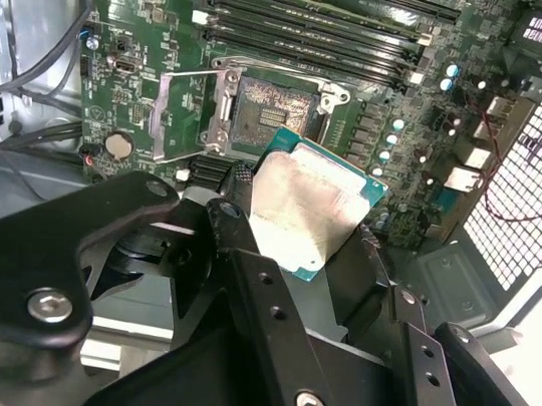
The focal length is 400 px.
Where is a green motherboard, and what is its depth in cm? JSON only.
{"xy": [194, 80], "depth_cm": 28.8}
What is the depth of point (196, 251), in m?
0.108
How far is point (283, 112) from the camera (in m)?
0.297
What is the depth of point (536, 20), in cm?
24.3
